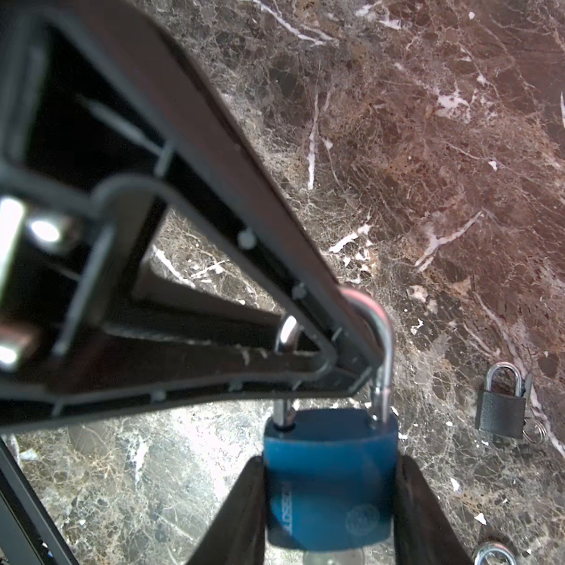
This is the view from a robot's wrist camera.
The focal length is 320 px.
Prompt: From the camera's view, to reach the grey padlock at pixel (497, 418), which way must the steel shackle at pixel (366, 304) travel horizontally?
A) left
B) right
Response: B) right

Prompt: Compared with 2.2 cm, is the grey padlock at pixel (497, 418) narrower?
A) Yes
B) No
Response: B) No

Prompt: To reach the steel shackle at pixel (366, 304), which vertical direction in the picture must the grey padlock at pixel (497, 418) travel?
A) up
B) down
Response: A) up

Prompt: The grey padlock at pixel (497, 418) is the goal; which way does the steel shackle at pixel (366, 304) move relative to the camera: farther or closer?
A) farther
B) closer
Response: A) farther

